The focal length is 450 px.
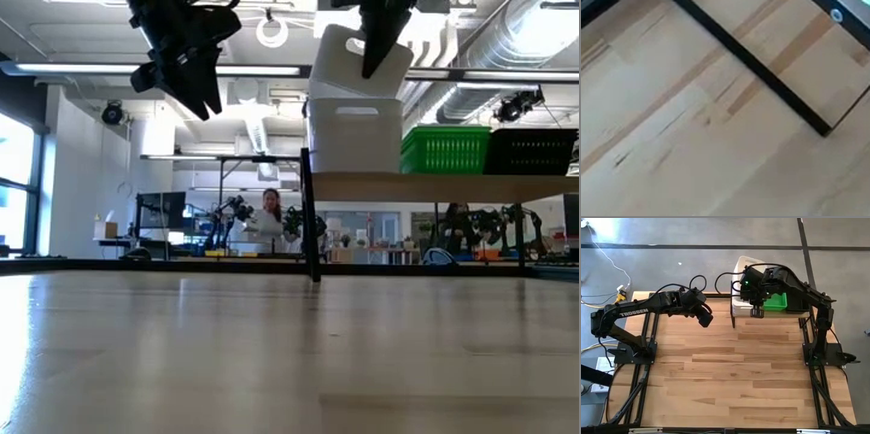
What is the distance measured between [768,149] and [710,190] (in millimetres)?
56

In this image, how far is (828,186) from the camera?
339 millimetres

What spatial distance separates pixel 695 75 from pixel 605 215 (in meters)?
0.132

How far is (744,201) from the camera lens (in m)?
0.330

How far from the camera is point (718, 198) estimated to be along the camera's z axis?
32.9 centimetres

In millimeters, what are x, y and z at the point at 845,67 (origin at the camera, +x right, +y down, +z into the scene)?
(101, -33, 382)

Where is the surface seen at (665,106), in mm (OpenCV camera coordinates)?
(-48, -1, 355)

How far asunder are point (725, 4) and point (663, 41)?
64 mm

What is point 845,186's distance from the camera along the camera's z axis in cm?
34.1

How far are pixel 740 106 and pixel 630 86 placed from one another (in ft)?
0.292

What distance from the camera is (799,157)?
347 mm

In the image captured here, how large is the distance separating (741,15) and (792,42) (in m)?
0.049

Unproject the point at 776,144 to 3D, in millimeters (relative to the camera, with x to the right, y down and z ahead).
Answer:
(40, 29, 350)

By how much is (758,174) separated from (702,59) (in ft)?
0.350

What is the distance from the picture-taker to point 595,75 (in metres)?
0.360

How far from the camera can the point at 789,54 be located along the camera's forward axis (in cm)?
38.3

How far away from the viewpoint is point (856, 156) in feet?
1.153

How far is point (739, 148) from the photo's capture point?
0.346m
